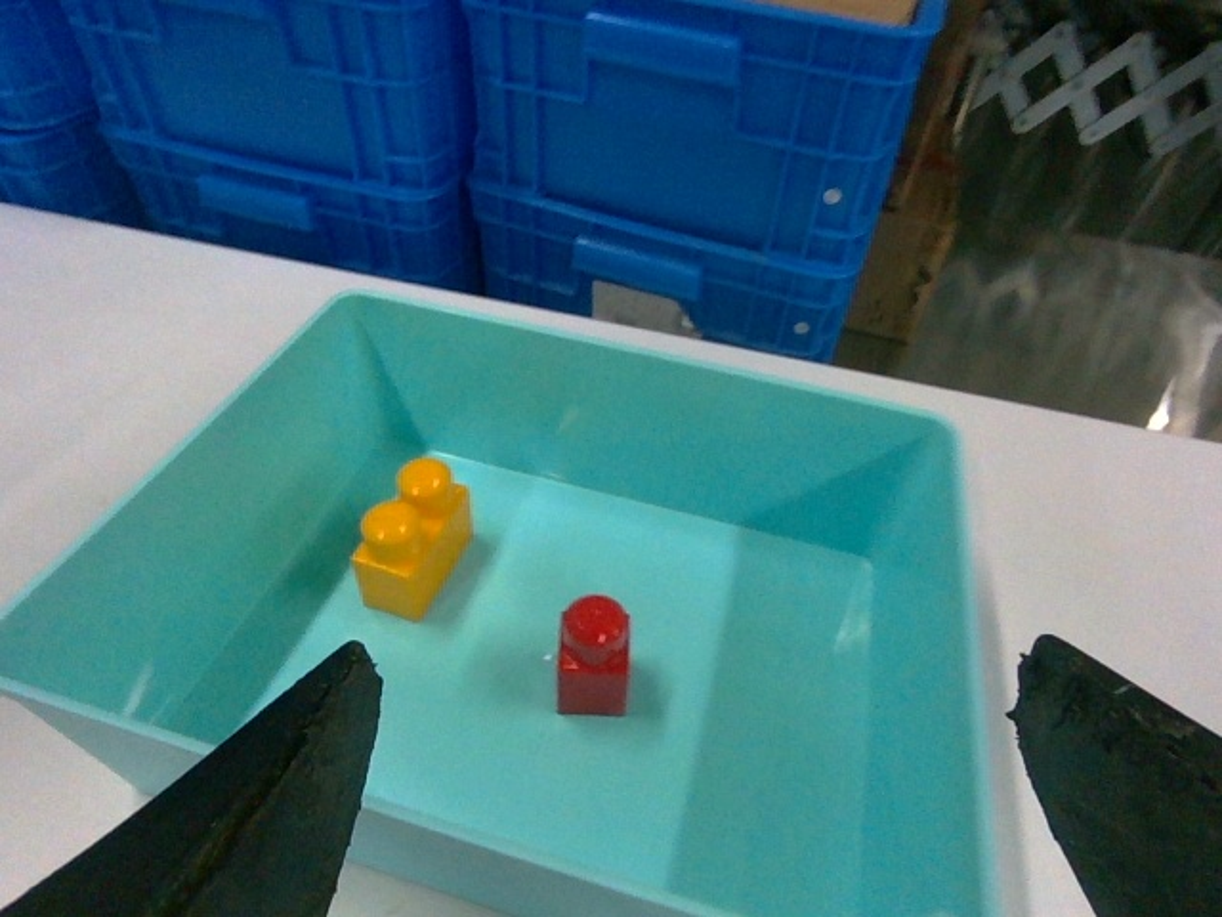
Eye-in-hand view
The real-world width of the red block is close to 1.2 in.
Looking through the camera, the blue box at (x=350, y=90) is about 21.6 in away.
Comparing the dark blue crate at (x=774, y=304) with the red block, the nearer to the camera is the red block.
